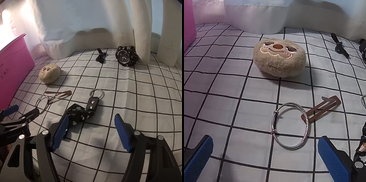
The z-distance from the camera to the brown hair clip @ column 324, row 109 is 16.0 cm.
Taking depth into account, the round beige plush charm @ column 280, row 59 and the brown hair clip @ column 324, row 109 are 8.5 cm apart.
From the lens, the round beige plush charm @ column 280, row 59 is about 15.8 cm away.
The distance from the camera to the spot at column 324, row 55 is 24.0 cm.
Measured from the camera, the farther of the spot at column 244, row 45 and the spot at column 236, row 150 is the spot at column 244, row 45.
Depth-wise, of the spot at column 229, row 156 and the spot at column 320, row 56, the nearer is the spot at column 229, row 156.
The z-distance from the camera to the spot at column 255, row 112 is 15.2 cm.
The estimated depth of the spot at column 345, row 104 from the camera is 17.1 cm.
